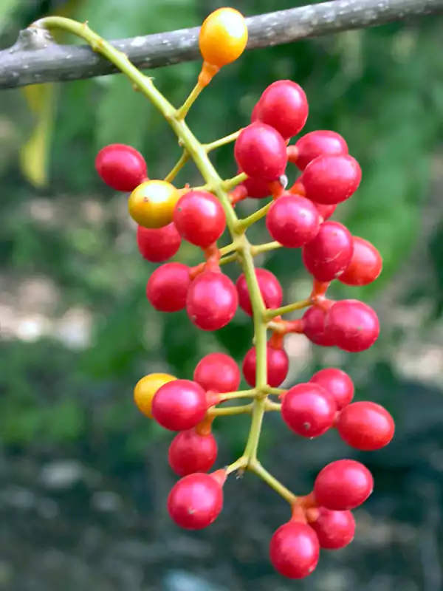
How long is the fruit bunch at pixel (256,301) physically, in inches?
3.4 in
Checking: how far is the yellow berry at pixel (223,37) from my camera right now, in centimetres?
18.6 cm
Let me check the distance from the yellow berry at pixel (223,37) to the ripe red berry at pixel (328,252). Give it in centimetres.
3.8 cm
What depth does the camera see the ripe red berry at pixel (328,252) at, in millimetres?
180 mm
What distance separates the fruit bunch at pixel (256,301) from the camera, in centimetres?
18.0 cm
